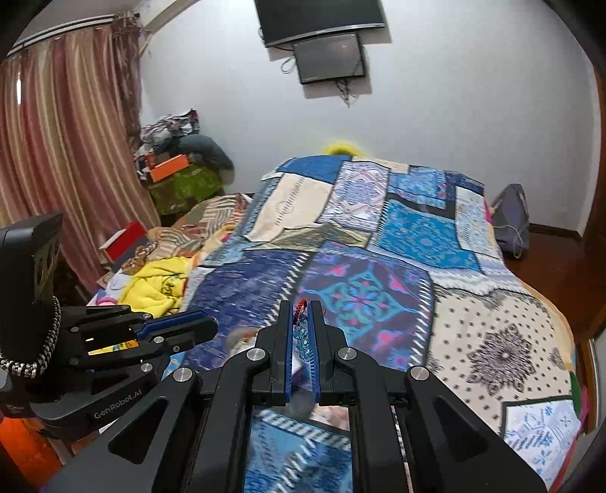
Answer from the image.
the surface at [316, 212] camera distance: 26.0 in.
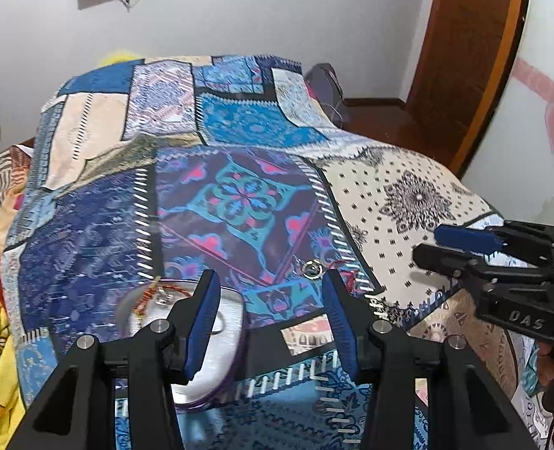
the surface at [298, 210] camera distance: 11.2 in.
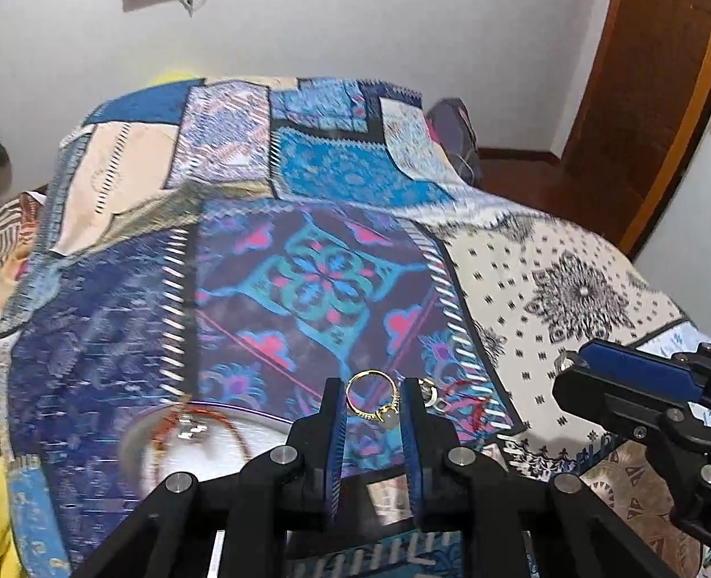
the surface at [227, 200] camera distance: 12.5 in.
